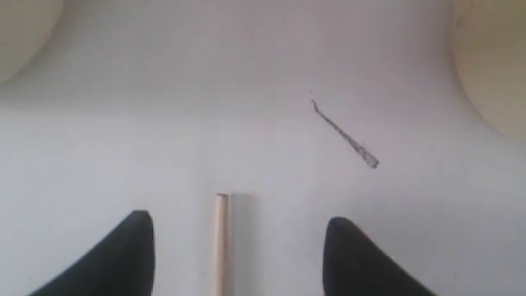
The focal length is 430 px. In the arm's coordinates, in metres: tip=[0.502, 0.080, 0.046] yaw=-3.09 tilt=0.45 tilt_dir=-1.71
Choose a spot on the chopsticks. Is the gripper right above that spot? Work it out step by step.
Chopsticks: at (220, 278)
Where the gripper would land: (231, 244)
Error right in the image ≈ -0.005 m
Error up in the image ≈ -0.013 m
Image right, in the arm's axes = (cos(yaw), sin(yaw)) = (cos(-3.09), sin(-3.09)) = (-0.999, -0.052)
Image up, in the arm's axes = (-sin(yaw), cos(yaw)) = (0.052, -0.999)
Move = error right × image right + error up × image up = -0.005 × (-0.999, -0.052) + (-0.013) × (0.052, -0.999) = (0.004, 0.013) m
Goal = tip + move = (0.502, 0.080) + (0.004, 0.013) = (0.506, 0.093) m
Distance to move = √(0.004² + 0.013²) = 0.014 m
Lined up (within 0.02 m)? 0.014 < 0.02, so yes
